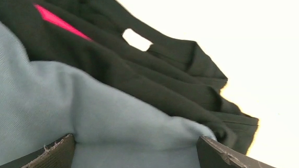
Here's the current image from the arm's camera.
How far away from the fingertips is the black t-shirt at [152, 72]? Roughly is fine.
That's about 61 millimeters.
